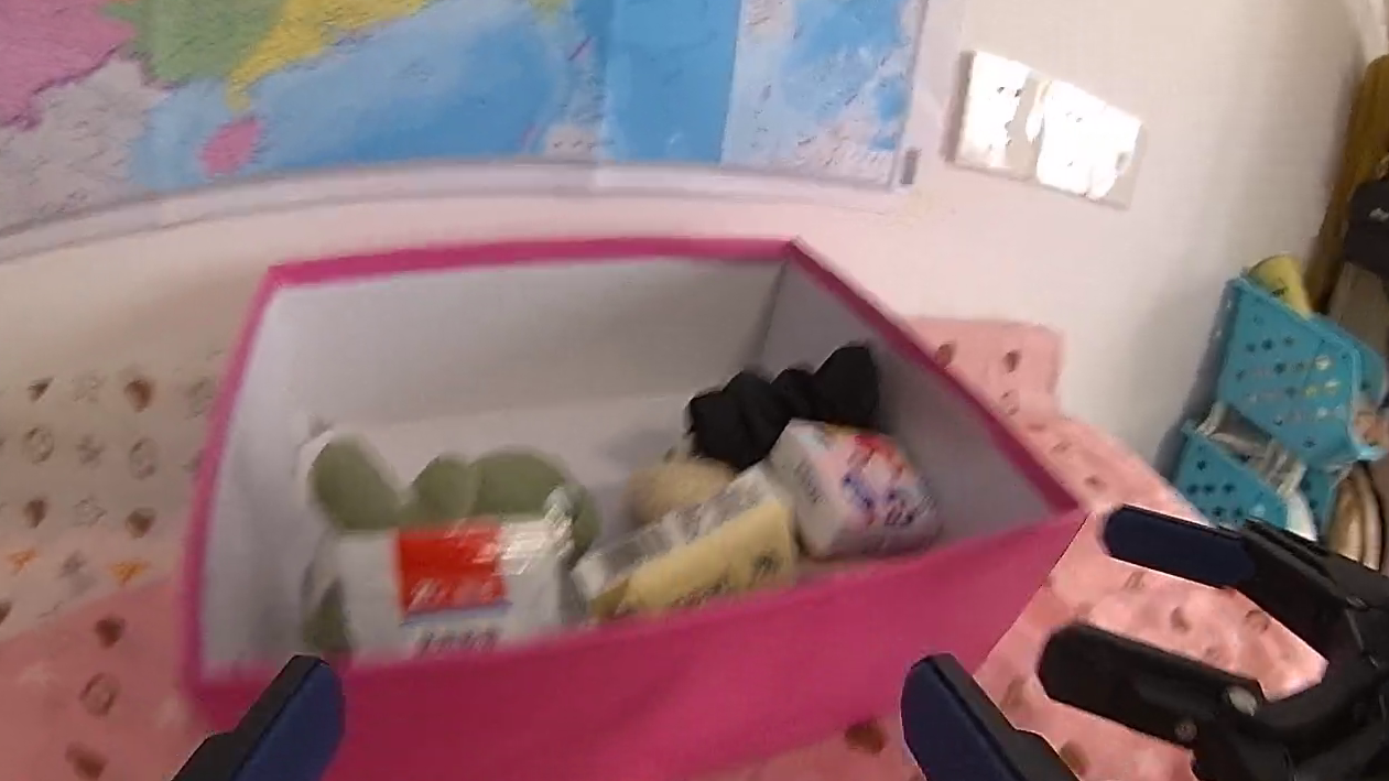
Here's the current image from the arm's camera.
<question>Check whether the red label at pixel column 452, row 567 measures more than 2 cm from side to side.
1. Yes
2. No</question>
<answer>1</answer>
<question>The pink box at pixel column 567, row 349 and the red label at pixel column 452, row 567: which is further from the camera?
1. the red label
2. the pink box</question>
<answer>2</answer>
